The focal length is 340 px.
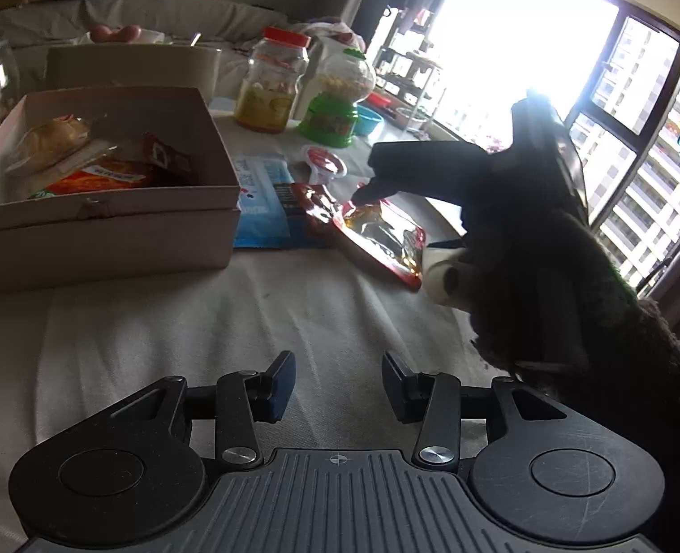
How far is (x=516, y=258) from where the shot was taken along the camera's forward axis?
0.164 m

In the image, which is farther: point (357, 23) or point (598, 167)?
point (598, 167)

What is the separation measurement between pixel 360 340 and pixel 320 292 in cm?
4.7

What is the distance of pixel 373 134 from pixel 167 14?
1855 mm

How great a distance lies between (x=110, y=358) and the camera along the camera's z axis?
0.479 ft

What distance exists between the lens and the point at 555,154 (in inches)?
5.99

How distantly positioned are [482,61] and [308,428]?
3.287 meters

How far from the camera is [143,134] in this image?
0.831 feet

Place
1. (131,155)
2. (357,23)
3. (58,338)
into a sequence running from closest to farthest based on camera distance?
(58,338), (131,155), (357,23)

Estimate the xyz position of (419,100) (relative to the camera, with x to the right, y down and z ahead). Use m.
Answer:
(0.777, -1.718, 2.887)

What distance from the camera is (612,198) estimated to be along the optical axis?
6.172 feet

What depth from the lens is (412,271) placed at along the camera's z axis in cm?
29.4

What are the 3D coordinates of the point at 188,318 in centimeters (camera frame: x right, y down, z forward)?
(-9.1, 2.5, 18.7)

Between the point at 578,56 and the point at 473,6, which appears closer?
the point at 578,56

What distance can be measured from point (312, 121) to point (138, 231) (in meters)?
0.361

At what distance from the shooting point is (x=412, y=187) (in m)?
0.227

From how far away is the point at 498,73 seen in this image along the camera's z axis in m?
2.328

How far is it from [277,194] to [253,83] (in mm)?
215

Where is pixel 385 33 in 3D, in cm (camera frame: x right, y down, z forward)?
(50.2, -261.6, 288.4)

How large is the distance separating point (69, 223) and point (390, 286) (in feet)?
0.793

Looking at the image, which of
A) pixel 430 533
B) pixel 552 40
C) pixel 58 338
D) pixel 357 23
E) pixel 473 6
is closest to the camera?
pixel 430 533

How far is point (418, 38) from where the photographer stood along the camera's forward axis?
2732mm

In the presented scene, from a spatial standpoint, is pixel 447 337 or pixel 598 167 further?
pixel 598 167
